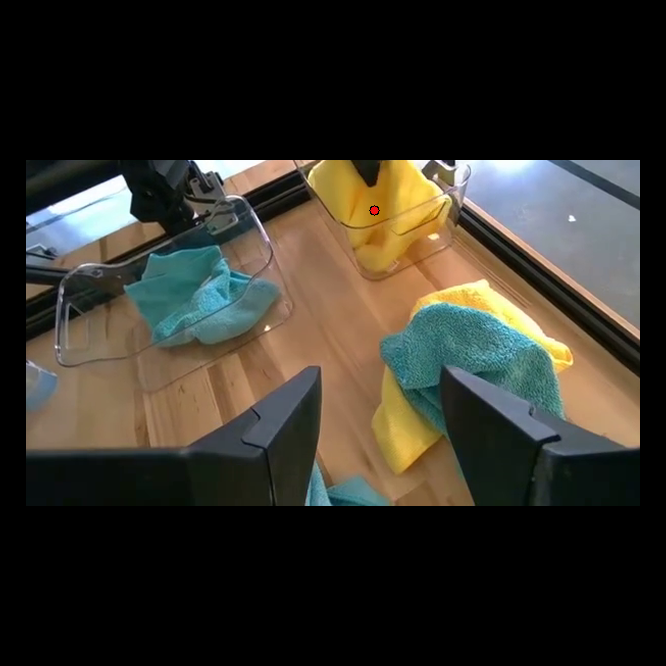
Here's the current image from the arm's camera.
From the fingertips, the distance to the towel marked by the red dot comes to 0.347 metres.
